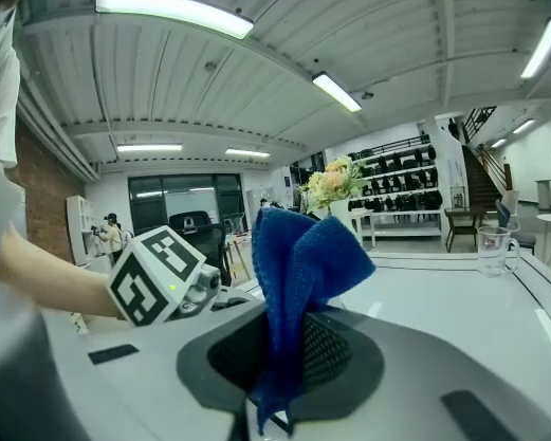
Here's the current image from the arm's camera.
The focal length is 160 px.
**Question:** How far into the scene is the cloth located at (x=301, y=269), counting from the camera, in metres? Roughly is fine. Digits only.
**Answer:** 0.1

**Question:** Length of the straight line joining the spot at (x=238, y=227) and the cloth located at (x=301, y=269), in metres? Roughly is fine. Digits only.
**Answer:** 4.6

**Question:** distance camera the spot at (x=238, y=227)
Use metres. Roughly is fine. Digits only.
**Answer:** 4.5

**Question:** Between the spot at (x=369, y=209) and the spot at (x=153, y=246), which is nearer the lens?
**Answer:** spot at (x=153, y=246)

